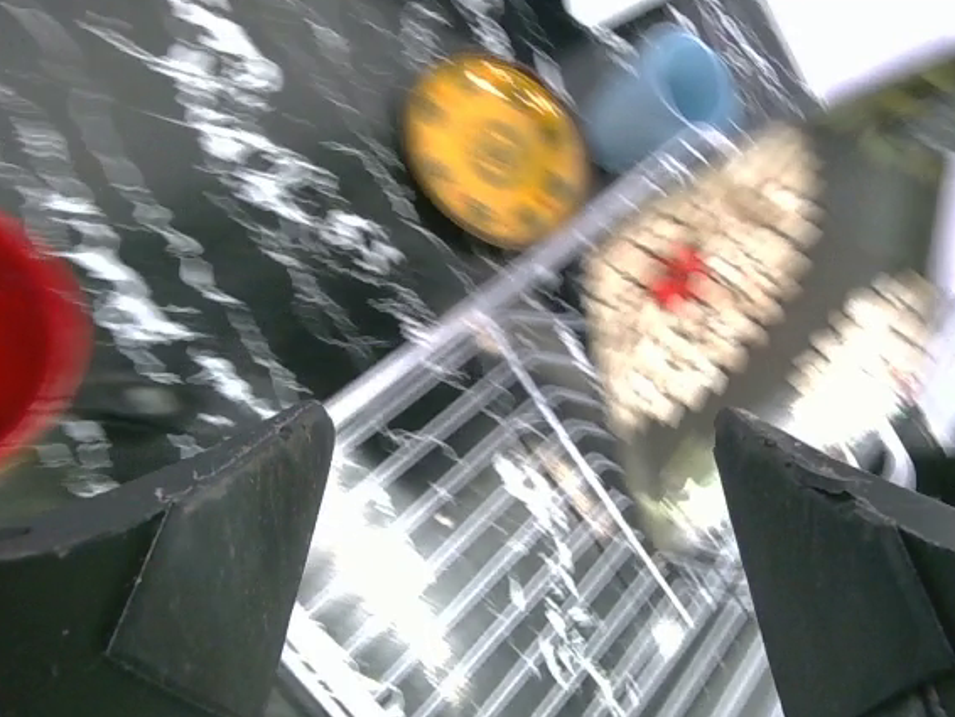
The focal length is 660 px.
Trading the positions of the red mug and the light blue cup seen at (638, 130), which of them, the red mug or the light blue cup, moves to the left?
the light blue cup
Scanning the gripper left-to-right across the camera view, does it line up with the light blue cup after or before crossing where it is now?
after
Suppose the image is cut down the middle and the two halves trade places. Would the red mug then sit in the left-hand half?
no
